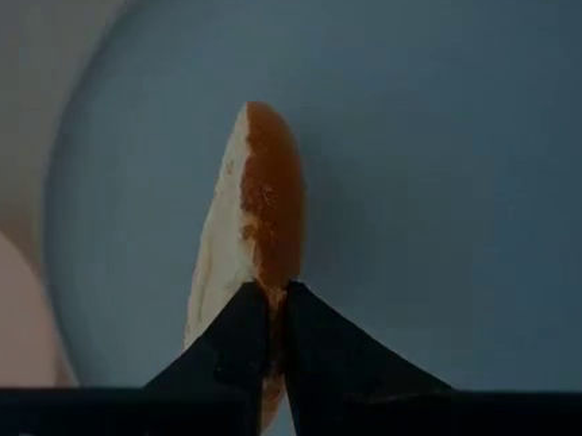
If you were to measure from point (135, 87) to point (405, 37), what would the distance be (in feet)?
0.37

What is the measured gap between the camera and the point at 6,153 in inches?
8.62

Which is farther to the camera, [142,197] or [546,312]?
[142,197]

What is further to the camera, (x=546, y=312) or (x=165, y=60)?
(x=165, y=60)

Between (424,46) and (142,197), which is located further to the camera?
(142,197)

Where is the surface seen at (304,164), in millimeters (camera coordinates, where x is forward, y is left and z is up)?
(178, -5, 22)

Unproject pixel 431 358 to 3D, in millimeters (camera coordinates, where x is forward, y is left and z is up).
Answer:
(170, -52, -53)

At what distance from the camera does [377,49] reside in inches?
6.68

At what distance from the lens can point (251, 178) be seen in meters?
0.11

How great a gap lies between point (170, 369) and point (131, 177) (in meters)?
0.15

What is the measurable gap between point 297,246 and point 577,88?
0.11 m

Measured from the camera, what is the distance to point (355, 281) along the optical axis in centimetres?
17.6

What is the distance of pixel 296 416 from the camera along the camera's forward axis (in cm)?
8.9

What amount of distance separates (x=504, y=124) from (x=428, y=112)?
0.98 inches

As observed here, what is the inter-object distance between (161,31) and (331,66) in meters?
0.07

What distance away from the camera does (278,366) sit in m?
0.10

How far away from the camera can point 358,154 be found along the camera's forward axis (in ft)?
0.57

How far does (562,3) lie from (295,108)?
0.09 metres

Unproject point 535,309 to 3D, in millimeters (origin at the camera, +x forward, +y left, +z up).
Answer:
(161, -84, -32)

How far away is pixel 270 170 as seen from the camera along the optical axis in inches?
4.60

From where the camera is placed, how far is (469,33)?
0.530 ft
